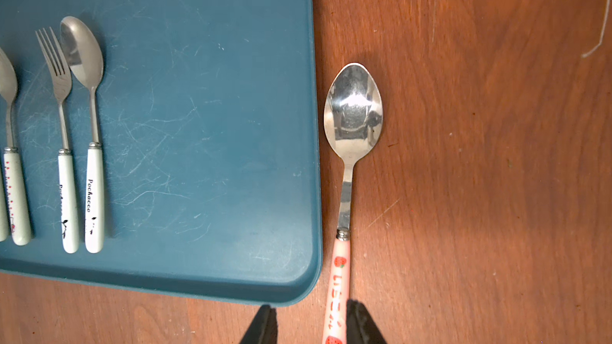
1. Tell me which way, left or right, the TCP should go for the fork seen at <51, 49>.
Left
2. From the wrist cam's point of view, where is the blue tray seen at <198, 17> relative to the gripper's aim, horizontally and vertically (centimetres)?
Left: 8.4 centimeters, then up: 9.7 centimeters
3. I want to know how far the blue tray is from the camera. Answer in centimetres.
18.4 centimeters
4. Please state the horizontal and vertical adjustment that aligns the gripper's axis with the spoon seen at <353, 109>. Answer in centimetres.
Right: 2.0 centimeters, then up: 5.2 centimeters
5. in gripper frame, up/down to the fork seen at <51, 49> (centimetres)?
Up: 7.7 centimeters
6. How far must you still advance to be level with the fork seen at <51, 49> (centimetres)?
17.9 centimeters
